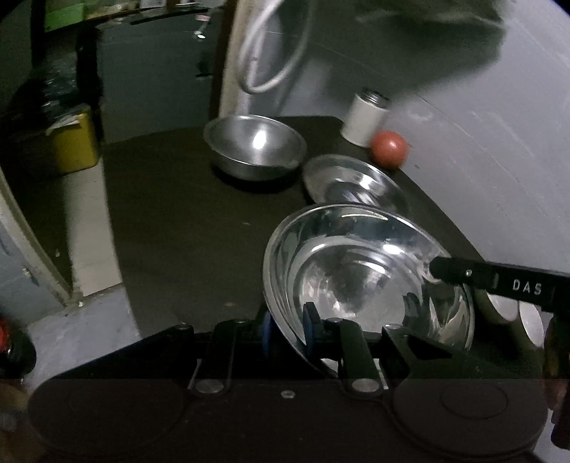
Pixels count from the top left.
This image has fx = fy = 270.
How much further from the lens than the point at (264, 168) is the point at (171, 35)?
13.3 in
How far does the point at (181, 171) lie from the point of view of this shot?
12.5 in
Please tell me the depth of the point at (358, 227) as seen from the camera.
8.7 in
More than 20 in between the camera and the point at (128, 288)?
No
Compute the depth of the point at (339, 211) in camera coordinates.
8.5 in
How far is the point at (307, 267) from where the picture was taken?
7.9 in
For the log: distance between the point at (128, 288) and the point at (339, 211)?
7.8 in
